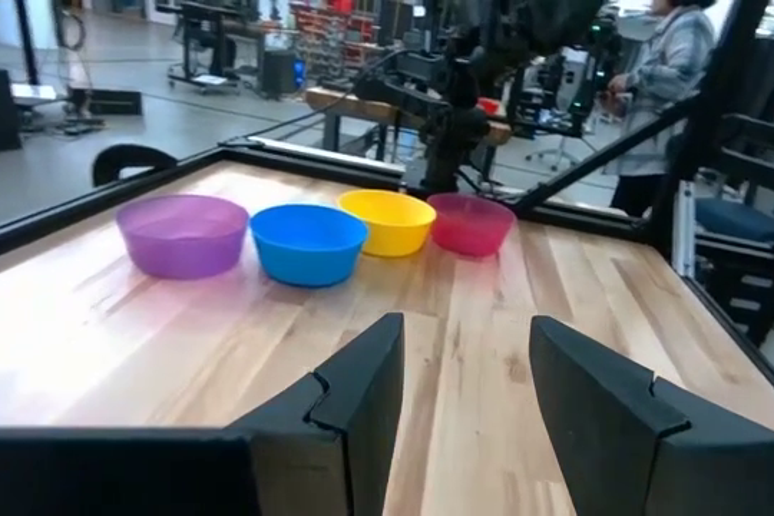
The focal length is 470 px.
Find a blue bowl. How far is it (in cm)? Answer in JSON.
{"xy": [310, 237], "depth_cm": 53.6}
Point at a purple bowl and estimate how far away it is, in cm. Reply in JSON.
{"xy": [169, 255], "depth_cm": 42.4}
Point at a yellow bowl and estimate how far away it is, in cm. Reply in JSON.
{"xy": [392, 237], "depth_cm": 54.3}
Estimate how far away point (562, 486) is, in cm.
30.2
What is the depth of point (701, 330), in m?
0.524
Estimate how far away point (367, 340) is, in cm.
8.9
